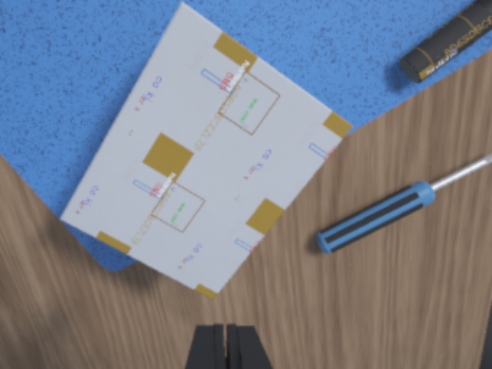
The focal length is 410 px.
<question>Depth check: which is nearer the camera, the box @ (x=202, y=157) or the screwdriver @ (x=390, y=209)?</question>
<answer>The box.</answer>
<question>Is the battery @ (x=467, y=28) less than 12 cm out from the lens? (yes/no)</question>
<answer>No.</answer>
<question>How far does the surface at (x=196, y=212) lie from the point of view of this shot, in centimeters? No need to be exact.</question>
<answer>Roughly 18 cm.</answer>
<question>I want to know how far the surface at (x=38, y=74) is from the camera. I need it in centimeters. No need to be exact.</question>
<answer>Roughly 23 cm.</answer>
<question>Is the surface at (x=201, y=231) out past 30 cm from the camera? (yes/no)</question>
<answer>No.</answer>
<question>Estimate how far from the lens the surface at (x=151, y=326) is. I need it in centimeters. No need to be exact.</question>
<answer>Roughly 31 cm.</answer>
